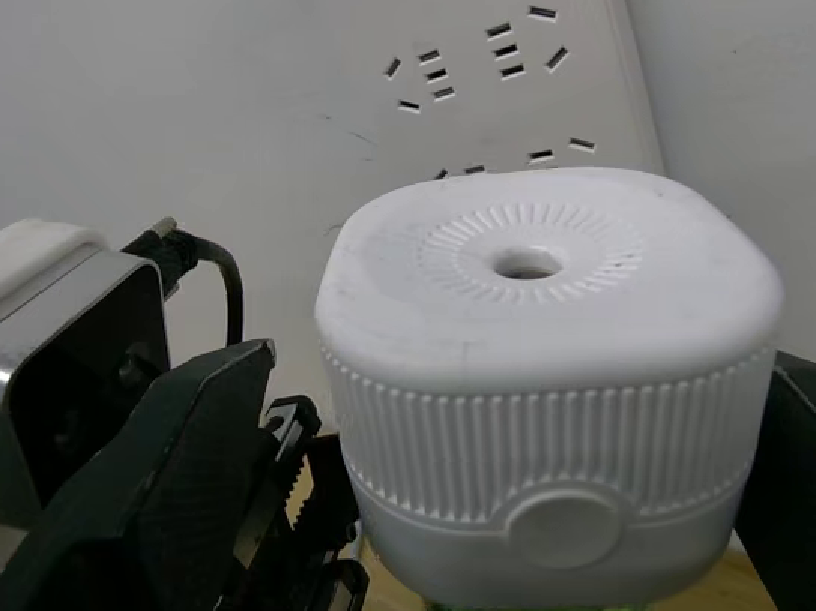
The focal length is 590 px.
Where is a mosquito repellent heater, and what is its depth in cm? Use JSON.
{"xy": [550, 346], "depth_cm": 5.9}
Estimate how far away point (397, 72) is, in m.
0.197
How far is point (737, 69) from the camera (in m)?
0.177
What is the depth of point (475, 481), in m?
0.063
